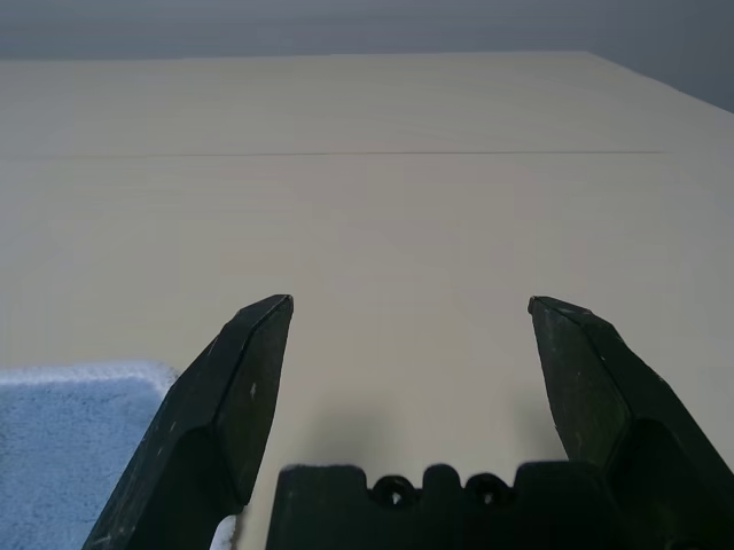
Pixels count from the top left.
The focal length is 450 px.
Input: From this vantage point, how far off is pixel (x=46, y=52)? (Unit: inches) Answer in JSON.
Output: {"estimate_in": 33.9}
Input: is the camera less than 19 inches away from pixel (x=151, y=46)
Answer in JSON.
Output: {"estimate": false}
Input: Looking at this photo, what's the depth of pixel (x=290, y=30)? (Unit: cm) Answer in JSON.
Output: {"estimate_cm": 85.6}
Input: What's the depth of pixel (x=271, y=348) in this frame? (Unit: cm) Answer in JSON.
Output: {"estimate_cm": 10.8}
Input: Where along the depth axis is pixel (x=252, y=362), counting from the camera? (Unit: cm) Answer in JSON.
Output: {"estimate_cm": 9.6}
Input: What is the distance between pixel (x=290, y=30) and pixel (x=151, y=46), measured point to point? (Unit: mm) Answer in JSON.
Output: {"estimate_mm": 271}
